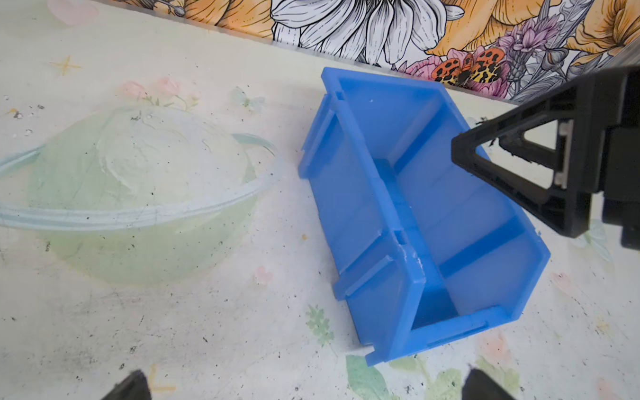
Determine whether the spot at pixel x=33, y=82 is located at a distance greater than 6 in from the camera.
yes
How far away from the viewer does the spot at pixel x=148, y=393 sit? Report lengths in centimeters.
roughly 9.0 cm
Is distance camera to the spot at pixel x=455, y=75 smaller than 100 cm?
yes
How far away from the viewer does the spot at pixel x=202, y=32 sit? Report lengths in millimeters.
roughly 453 mm
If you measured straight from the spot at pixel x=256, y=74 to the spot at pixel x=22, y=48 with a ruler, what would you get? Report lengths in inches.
roughly 10.0 in
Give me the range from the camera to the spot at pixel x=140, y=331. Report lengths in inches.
roughly 9.3 in
